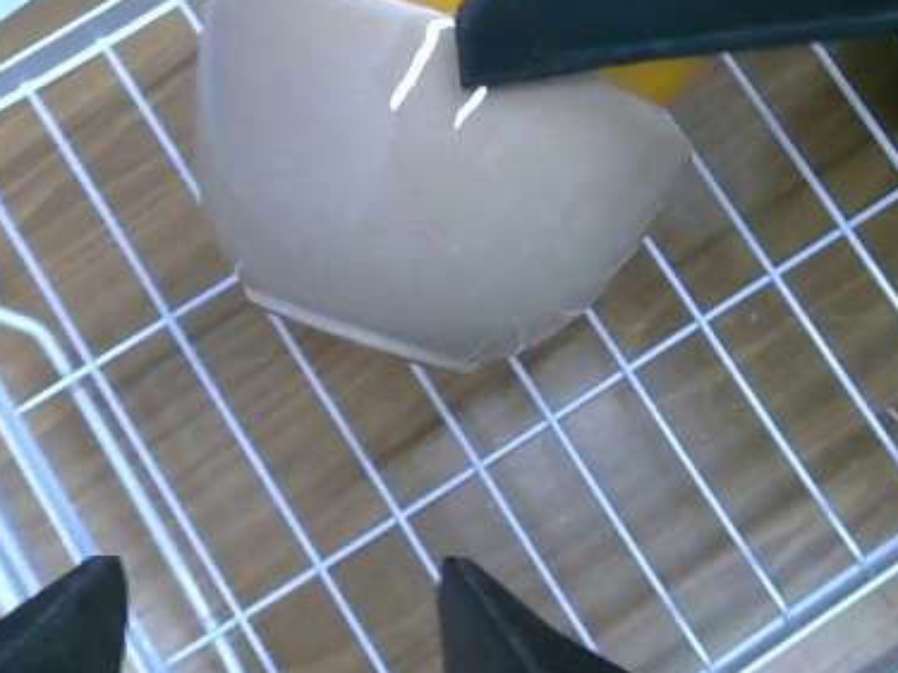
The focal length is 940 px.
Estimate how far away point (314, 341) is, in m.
0.322
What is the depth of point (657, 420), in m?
0.313
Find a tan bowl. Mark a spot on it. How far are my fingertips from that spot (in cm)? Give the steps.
Where the fingertips would meet: at (277, 580), depth ≈ 14.9 cm
Tan bowl: at (403, 211), depth ≈ 17.4 cm
Ahead = object depth - fingertip depth = 17.4 - 14.9 = 2.5 cm
Right of the fingertips ≈ 2.2 cm
Down from the fingertips ≈ -6.5 cm
Distance = √(ahead² + right² + down²) = √(2.5² + 2.2² + (-6.5)²) = 7.3 cm
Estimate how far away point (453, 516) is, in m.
0.313
